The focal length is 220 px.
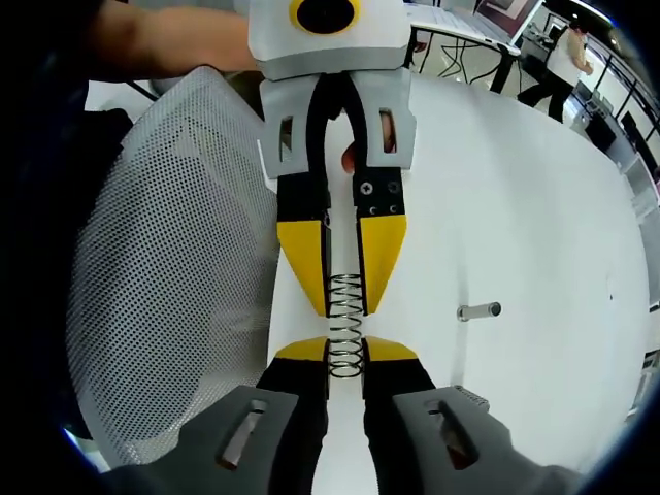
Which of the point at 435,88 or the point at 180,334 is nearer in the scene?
the point at 180,334

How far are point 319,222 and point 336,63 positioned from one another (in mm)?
82

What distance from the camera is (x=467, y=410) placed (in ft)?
0.134

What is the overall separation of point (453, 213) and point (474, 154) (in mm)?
126

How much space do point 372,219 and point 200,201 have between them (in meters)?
0.159

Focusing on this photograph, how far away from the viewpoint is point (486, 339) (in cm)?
17.1

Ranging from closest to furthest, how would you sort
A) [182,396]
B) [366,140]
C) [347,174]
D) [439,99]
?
[366,140], [182,396], [347,174], [439,99]

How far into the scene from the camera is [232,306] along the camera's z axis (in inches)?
7.84

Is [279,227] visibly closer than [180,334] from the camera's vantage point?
Yes

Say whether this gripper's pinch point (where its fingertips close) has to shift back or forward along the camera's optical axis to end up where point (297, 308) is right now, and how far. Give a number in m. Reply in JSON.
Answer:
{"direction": "forward", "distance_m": 0.076}

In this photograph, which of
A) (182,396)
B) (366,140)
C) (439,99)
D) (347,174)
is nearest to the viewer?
(366,140)

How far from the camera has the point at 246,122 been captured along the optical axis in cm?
19.4

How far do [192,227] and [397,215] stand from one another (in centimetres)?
16.8

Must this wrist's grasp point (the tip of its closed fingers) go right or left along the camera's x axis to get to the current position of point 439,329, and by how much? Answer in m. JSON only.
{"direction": "right", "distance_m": 0.093}

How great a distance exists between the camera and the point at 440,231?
218 millimetres

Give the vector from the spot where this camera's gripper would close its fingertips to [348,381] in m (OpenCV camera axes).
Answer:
(0.005, 0.062, 0.046)

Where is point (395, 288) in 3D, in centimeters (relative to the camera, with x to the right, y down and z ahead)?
(5.4, 4.1, 20.0)

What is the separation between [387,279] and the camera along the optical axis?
96 millimetres

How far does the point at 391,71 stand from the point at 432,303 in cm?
19.2

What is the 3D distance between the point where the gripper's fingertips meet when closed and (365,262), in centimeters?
6.2

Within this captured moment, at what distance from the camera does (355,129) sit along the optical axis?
0.104 metres

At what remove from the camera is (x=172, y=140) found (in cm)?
12.9

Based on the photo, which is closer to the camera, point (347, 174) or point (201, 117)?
point (201, 117)

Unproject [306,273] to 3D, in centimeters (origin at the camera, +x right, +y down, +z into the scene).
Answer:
(-1.4, 1.3, 9.9)

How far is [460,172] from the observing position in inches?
9.67

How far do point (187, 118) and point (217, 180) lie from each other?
0.071 metres

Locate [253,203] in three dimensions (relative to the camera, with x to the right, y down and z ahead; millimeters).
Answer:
(-93, -45, 224)
